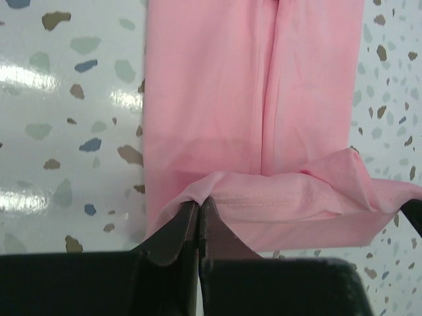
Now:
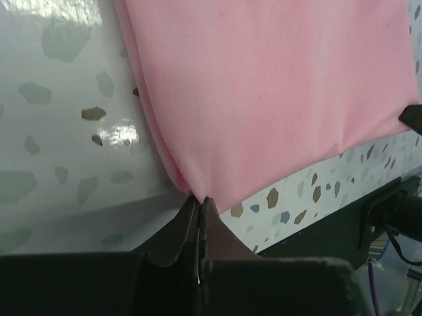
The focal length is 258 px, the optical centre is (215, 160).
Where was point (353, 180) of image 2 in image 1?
out of view
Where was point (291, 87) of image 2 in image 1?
hidden
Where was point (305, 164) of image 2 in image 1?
out of view
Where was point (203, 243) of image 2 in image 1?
on the gripper
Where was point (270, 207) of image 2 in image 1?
out of view
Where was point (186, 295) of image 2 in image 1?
on the gripper
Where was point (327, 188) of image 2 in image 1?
out of view
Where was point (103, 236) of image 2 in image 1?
out of view
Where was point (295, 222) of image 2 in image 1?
out of view
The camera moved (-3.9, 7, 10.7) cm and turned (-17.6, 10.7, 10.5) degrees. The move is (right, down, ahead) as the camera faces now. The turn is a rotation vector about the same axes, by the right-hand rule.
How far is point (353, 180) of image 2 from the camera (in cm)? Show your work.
In image 1: out of view, so can't triangulate
Depth by eye ≈ 30.7 cm
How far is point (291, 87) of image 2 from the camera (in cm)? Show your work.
In image 1: hidden, so can't triangulate
Depth by eye ≈ 16.8 cm
